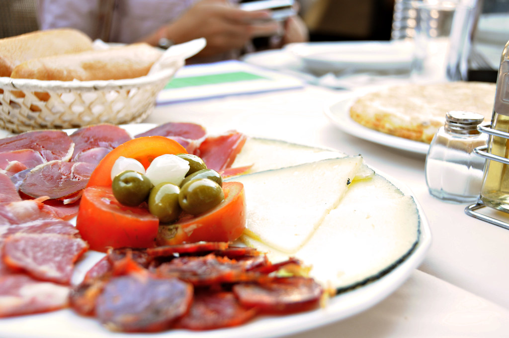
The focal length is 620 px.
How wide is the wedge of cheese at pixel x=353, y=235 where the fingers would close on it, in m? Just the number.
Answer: 0.056
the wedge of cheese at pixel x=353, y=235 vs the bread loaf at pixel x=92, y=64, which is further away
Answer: bread loaf
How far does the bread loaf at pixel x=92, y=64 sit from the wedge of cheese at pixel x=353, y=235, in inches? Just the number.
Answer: 12.7
